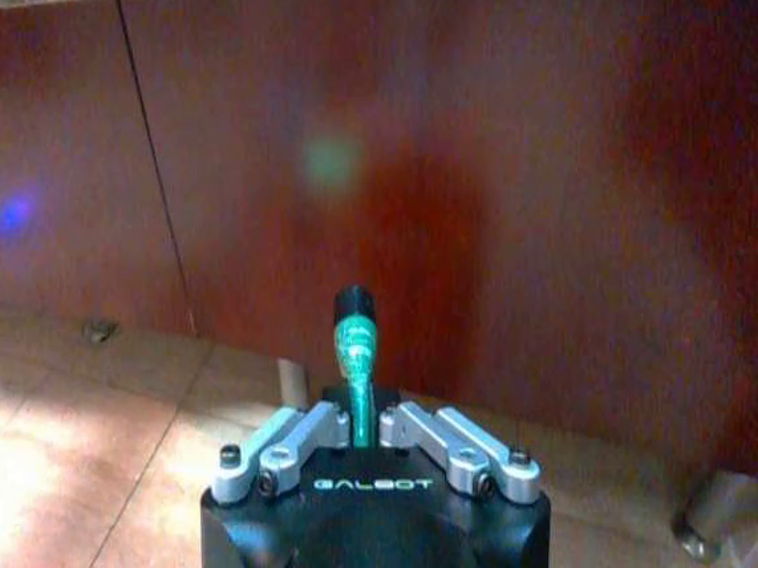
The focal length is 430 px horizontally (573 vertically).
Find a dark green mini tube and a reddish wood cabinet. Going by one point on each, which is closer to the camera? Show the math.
Dark green mini tube: at (356, 353), depth ≈ 21.1 cm
Reddish wood cabinet: at (506, 198), depth ≈ 41.1 cm
Comparison: 21.1 < 41.1
Closer to the camera: dark green mini tube
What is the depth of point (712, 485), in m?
0.556
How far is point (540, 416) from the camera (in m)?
0.518
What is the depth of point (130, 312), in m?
0.656
